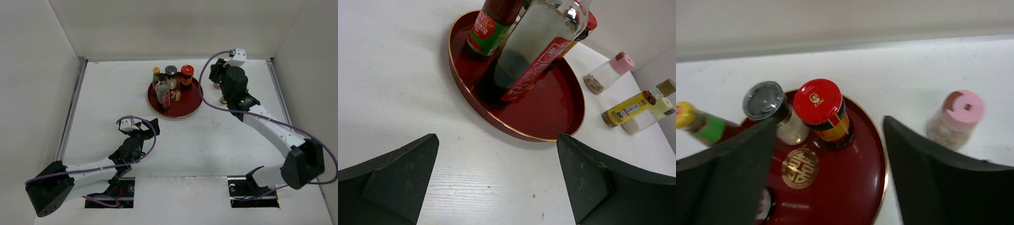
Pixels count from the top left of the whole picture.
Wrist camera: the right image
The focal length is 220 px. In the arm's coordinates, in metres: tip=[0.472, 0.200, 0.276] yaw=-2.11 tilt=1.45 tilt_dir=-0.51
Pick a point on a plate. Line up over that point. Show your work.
Plate: pixel (866, 175)
Spot straight below the gripper: (868, 186)
Gap right in the image ≈ -0.002 m
Gap up in the image ≈ 0.016 m
Image right, in the arm's axes = (cos(yaw), sin(yaw)) = (cos(-2.11), sin(-2.11)) = (-0.513, -0.858)
Image up, in the arm's axes = (-sin(yaw), cos(yaw)) = (0.858, -0.513)
Move = gap right × image right + gap up × image up = -0.002 × (-0.513, -0.858) + 0.016 × (0.858, -0.513) = (0.015, -0.006) m
Target = tip + move = (0.472, 0.200) + (0.015, -0.006) = (0.487, 0.194) m
Distance to move = √(0.015² + (-0.006)²) = 0.016 m
Lined up to begin with (within 0.02 m)? 0.016 < 0.02, so yes
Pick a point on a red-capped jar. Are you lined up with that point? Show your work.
Red-capped jar: pixel (819, 104)
Spot straight below the gripper: (868, 186)
Gap right in the image ≈ -0.041 m
Gap up in the image ≈ 0.078 m
Image right, in the arm's axes = (cos(yaw), sin(yaw)) = (cos(-2.11), sin(-2.11)) = (-0.513, -0.858)
Image up, in the arm's axes = (-sin(yaw), cos(yaw)) = (0.858, -0.513)
Move = gap right × image right + gap up × image up = -0.041 × (-0.513, -0.858) + 0.078 × (0.858, -0.513) = (0.088, -0.005) m
Target = tip + move = (0.472, 0.200) + (0.088, -0.005) = (0.560, 0.195) m
Distance to move = √(0.088² + (-0.005)²) = 0.088 m
Lined up (within 0.02 m)? 0.088 ≥ 0.02, so no
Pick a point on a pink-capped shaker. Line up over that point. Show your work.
Pink-capped shaker: pixel (955, 117)
Spot straight below the gripper: (868, 186)
Gap right in the image ≈ 0.126 m
Gap up in the image ≈ 0.059 m
Image right, in the arm's axes = (cos(yaw), sin(yaw)) = (cos(-2.11), sin(-2.11)) = (-0.513, -0.858)
Image up, in the arm's axes = (-sin(yaw), cos(yaw)) = (0.858, -0.513)
Move = gap right × image right + gap up × image up = 0.126 × (-0.513, -0.858) + 0.059 × (0.858, -0.513) = (-0.014, -0.138) m
Target = tip + move = (0.472, 0.200) + (-0.014, -0.138) = (0.458, 0.062) m
Distance to move = √((-0.014)² + (-0.138)²) = 0.139 m
Lined up to begin with (within 0.02 m)? 0.139 ≥ 0.02, so no
